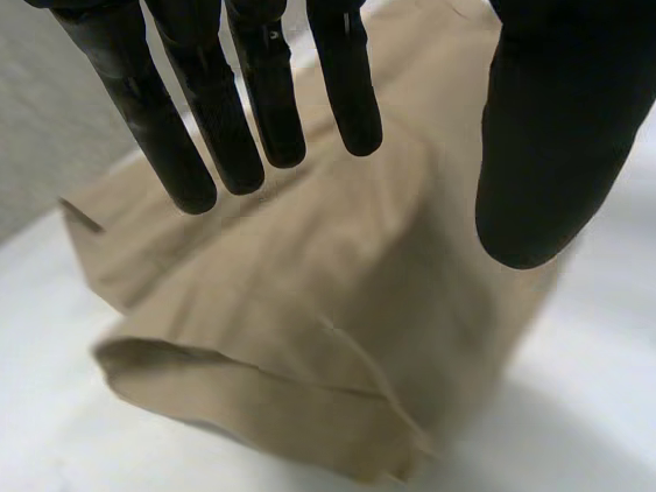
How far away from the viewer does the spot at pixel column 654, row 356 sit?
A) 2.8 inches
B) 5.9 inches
B)
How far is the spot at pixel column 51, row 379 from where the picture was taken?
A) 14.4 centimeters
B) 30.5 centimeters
B)
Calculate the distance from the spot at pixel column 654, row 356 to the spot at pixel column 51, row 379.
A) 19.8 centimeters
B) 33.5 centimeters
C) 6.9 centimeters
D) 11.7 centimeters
B)
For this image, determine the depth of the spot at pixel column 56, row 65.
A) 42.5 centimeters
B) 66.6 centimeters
B)
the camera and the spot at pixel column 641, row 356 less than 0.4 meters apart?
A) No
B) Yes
B)
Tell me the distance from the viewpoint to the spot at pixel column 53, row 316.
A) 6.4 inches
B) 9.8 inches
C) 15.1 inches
C)
